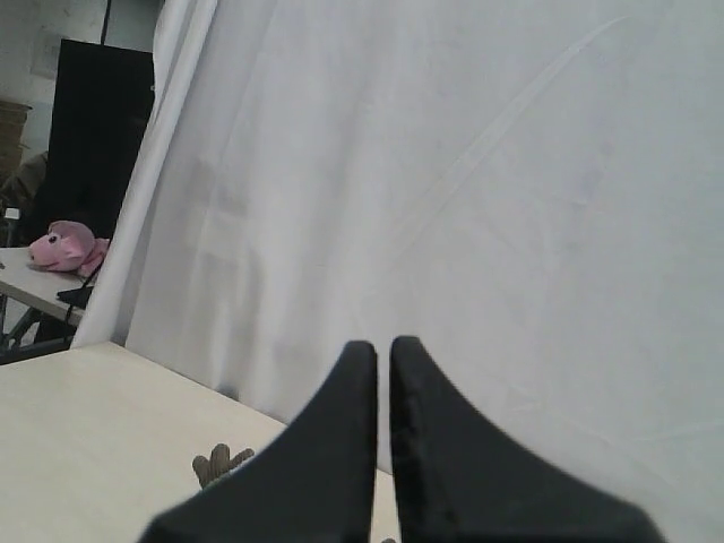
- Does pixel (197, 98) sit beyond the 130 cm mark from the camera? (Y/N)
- N
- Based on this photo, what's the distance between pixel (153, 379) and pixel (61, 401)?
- The distance of pixel (153, 379) from pixel (61, 401) is about 14.7 cm.
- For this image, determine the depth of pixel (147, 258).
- The camera sees pixel (147, 258) at a depth of 95.6 cm.
